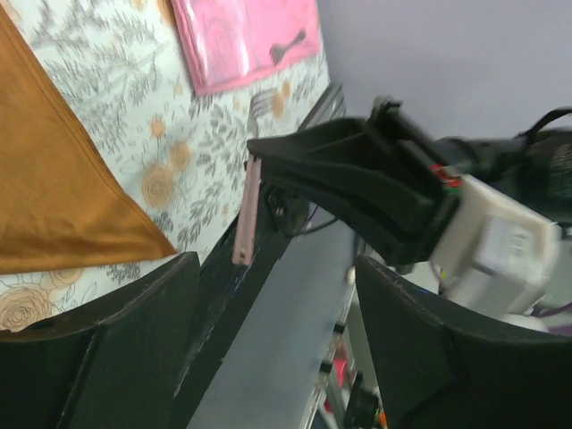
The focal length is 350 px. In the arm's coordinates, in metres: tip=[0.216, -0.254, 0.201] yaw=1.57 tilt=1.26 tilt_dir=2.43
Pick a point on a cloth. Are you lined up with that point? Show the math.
Cloth: at (68, 216)
Where the gripper would land if lowered straight down: (34, 234)
Error right in the picture ≈ 0.024 m
Error up in the picture ≈ 0.010 m
Picture right, in the arm's axes = (cos(yaw), sin(yaw)) = (cos(1.57), sin(1.57)) = (0.001, 1.000)
Picture up, in the arm's axes = (-sin(yaw), cos(yaw)) = (-1.000, 0.001)
Move = error right * picture right + error up * picture up = 0.024 * (0.001, 1.000) + 0.010 * (-1.000, 0.001) = (-0.010, 0.024) m
New position = tip + move = (0.216, -0.254) + (-0.010, 0.024) = (0.206, -0.230) m
Length of the move = sqrt((-0.010)^2 + 0.024^2) = 0.026 m
Lined up (within 0.02 m)? 0.026 >= 0.02, so no
